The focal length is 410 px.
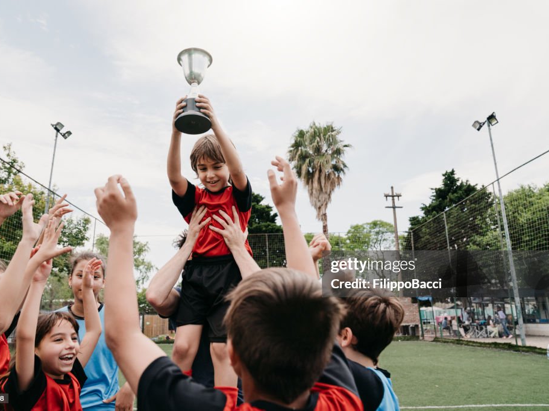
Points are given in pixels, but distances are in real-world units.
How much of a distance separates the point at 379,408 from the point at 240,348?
102cm

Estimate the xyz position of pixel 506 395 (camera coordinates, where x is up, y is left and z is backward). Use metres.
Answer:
(-3.19, -3.89, -6.95)

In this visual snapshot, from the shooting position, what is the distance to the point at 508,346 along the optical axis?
15.6 m

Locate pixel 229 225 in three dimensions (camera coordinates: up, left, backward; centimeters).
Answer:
(-11, 24, -220)

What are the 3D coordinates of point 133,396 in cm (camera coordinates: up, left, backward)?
(-102, 75, -214)

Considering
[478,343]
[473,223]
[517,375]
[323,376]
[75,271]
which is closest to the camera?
[323,376]

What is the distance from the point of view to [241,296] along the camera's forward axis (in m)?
1.13

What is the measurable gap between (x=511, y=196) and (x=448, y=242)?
45.1 ft

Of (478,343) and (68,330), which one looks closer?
(68,330)

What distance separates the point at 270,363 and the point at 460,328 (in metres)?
26.8

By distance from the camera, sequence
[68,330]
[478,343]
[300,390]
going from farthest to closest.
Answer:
[478,343], [68,330], [300,390]

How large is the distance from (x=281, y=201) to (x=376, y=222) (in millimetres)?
59095

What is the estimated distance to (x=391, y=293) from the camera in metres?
2.08

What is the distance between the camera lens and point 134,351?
3.48ft

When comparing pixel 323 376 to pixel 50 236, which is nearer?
pixel 323 376

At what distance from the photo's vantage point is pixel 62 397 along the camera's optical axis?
205cm

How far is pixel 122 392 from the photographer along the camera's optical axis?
2340 millimetres

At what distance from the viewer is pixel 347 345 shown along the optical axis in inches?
74.4

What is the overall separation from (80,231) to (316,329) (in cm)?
2218

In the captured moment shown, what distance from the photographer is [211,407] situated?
1.02 metres

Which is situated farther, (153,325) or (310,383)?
(153,325)

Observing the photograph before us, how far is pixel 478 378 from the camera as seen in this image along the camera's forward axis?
872 centimetres

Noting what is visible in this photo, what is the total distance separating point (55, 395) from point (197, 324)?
0.79 meters
